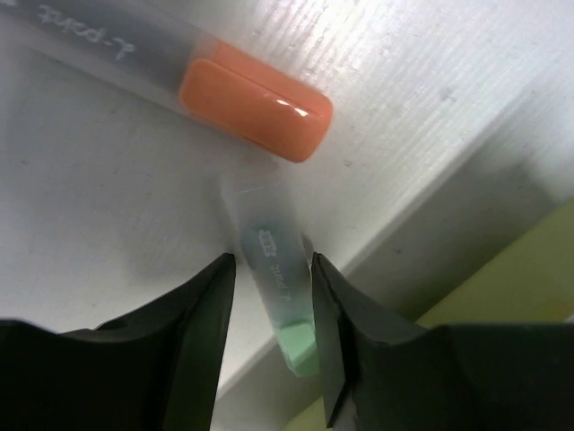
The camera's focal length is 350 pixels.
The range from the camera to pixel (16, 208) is 123 millimetres.
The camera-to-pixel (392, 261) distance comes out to 163 millimetres.
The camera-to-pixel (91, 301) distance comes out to 152 millimetres.
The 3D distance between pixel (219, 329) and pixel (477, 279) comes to 104 millimetres.
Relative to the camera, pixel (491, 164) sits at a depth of 140 millimetres.
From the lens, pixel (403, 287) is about 174 millimetres away.
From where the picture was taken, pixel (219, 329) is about 113 millimetres away.
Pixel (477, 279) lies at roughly 141 millimetres from the camera.
